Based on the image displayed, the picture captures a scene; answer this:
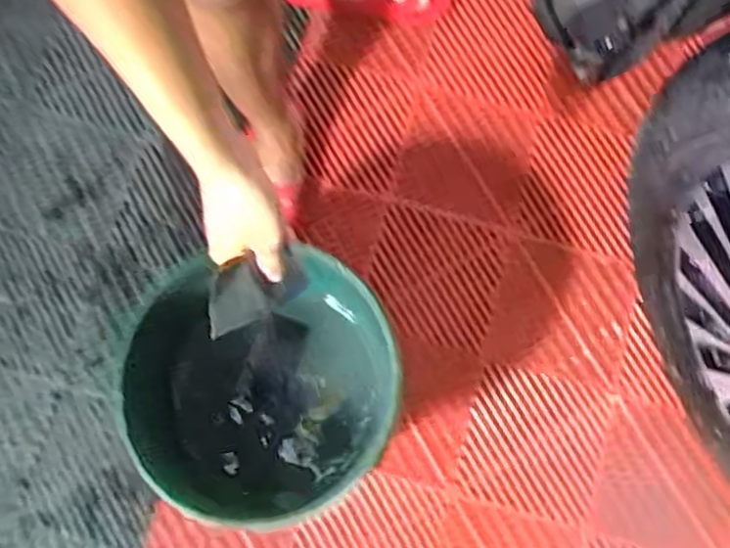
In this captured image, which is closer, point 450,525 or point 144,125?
point 450,525

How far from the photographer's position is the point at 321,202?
1151 mm

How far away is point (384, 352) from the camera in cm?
102.1

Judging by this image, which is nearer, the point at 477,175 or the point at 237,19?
the point at 237,19

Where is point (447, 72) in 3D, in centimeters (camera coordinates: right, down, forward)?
(13.3, -32.3, 122.3)

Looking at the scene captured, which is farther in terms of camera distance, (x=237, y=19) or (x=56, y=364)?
(x=56, y=364)

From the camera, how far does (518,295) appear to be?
3.820 feet

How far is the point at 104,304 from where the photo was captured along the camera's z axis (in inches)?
44.17

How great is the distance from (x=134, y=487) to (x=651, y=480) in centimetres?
75.8

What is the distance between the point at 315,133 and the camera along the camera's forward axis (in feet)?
3.904

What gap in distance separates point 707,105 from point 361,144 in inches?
22.44

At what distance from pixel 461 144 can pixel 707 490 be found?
634mm

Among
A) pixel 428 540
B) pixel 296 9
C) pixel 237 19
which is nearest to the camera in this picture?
pixel 237 19

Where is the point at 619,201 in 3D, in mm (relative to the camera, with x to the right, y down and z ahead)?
(395, -113, 1178)

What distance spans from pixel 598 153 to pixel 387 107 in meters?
0.340

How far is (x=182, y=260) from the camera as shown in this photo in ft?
3.866

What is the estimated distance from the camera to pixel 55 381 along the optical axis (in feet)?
3.671

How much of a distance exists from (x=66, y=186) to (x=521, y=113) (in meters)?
0.721

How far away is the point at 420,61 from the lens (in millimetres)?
1225

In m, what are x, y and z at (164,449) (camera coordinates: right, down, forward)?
(-0.226, 0.198, 0.859)

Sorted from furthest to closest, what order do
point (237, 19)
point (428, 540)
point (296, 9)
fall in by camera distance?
point (296, 9) > point (428, 540) > point (237, 19)

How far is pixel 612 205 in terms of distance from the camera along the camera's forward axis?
118.1 cm

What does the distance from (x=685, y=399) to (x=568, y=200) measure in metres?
0.342
